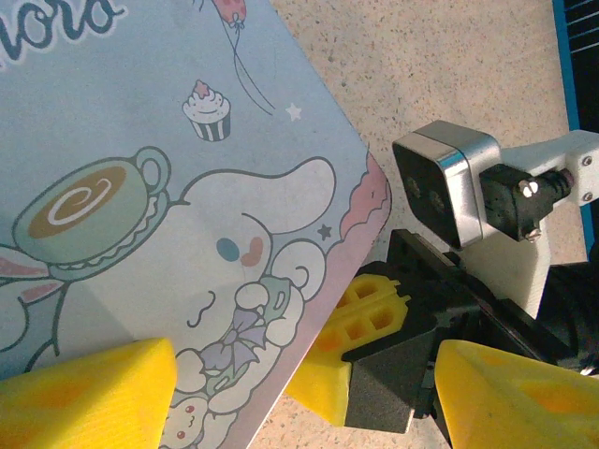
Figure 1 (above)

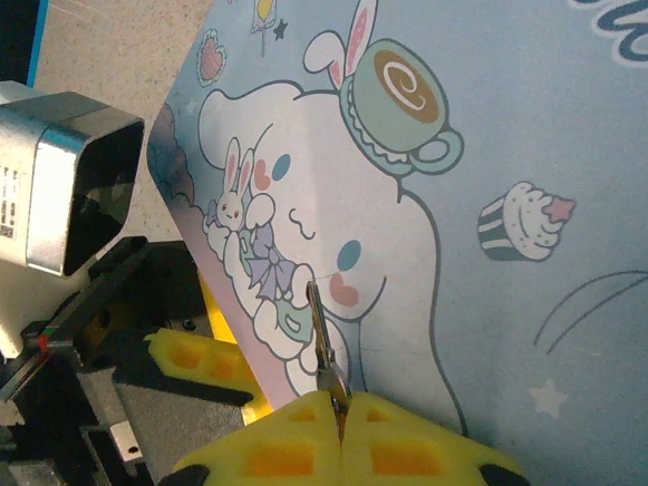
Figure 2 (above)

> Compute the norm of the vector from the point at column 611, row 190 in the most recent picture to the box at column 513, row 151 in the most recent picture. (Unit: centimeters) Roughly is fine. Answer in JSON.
{"answer_cm": 2}
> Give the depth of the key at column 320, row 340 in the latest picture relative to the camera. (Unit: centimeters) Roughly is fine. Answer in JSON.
{"answer_cm": 10}
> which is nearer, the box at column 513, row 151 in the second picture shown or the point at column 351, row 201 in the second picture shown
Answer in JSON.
{"answer": "box at column 513, row 151 in the second picture shown"}
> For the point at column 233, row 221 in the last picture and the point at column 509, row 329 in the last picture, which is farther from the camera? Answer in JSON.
{"answer": "point at column 233, row 221 in the last picture"}
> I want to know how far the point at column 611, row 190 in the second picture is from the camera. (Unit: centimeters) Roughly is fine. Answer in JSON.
{"answer_cm": 7}
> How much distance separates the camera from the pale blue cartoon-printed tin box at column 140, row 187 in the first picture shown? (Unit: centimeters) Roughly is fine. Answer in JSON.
{"answer_cm": 9}
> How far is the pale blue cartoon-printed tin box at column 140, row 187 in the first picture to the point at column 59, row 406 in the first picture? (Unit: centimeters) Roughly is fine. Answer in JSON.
{"answer_cm": 5}
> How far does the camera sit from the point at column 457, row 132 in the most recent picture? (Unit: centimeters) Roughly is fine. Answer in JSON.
{"answer_cm": 9}
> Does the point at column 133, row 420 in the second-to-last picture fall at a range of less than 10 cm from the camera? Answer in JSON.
{"answer": true}
